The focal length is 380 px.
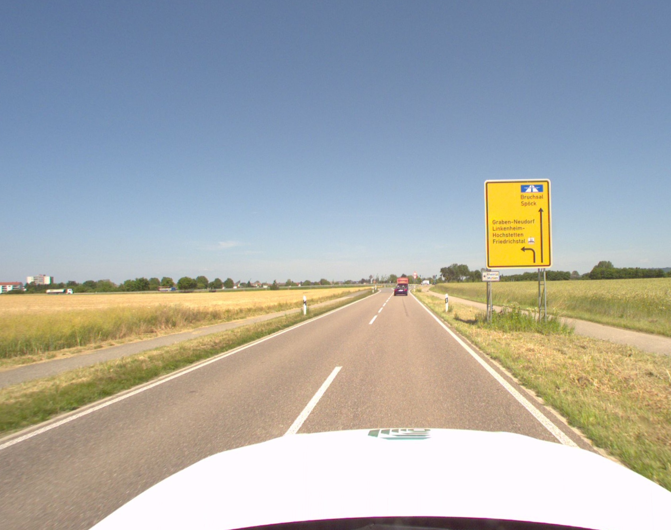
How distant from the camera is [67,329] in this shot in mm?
14744

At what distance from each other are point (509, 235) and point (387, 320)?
247 inches

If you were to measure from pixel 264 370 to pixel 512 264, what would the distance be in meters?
9.15

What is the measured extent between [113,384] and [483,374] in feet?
19.8

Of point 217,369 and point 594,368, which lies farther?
point 217,369

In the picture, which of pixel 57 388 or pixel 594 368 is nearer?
pixel 594 368

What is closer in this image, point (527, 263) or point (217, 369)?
point (217, 369)

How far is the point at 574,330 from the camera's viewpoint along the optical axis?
12778 millimetres

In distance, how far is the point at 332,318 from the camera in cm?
1861

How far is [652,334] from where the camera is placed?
37.1 ft

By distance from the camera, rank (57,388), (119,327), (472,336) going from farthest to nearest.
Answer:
(119,327) > (472,336) > (57,388)

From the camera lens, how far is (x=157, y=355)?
9.87 m

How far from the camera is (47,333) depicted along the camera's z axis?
46.6ft

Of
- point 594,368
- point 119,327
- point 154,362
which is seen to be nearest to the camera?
point 594,368

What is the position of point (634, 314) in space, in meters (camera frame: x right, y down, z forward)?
(13.51, 2.15, 15.34)

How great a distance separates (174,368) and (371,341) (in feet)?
15.5

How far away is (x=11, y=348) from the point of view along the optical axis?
13.3 meters

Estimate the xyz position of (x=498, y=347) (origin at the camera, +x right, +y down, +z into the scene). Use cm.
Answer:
(368, 182, 806)

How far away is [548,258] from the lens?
12.2 m

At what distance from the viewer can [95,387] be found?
6595 mm

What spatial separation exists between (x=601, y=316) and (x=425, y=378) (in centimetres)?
1449

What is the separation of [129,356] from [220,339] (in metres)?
2.30

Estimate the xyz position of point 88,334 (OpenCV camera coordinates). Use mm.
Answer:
(-9112, 2643, 16010)
